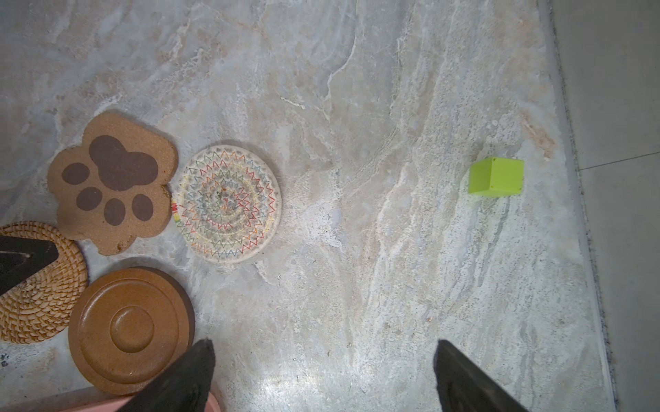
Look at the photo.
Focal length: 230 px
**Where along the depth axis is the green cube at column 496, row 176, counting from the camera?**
Approximately 215 millimeters

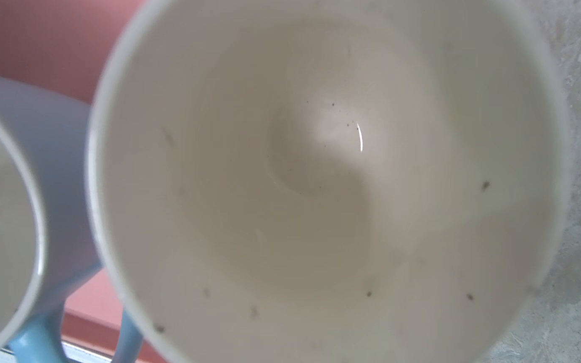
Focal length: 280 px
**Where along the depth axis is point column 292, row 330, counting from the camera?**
Approximately 68 millimeters

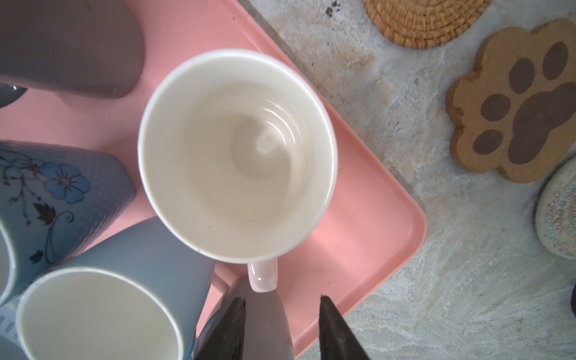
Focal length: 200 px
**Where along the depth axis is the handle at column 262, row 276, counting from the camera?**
Approximately 114 millimeters

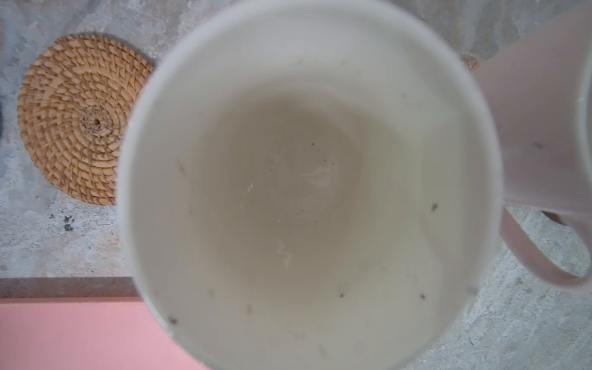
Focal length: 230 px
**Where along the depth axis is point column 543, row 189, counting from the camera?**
Approximately 88 millimeters

